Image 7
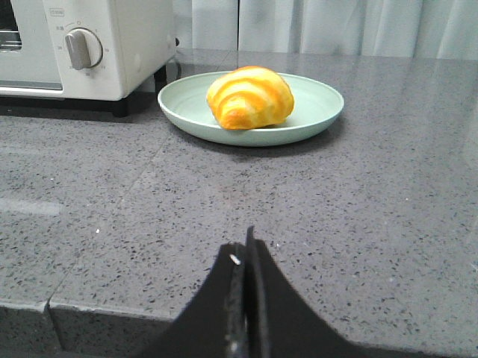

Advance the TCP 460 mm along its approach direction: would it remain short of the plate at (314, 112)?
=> no
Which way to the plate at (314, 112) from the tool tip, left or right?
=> right
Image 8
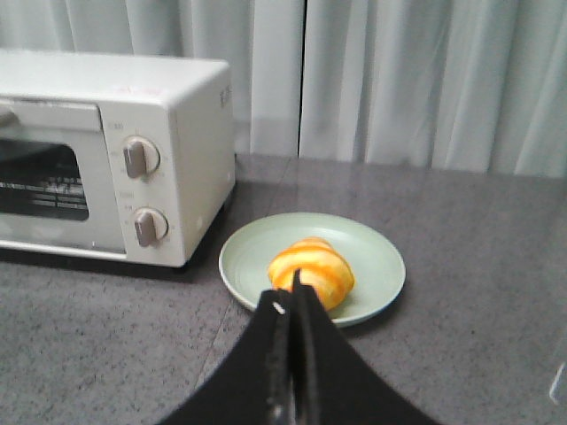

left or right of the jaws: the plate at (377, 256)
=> right
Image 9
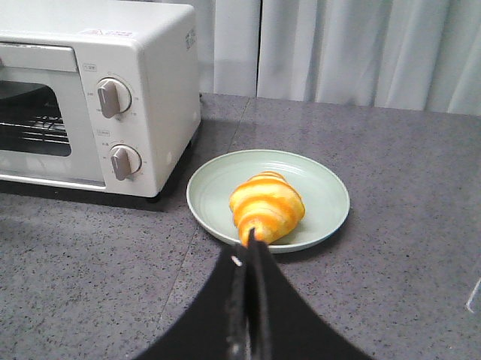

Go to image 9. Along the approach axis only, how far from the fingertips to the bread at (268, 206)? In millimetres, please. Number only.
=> 242
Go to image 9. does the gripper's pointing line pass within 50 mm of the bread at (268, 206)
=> no
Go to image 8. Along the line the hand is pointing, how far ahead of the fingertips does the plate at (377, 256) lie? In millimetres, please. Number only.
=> 345
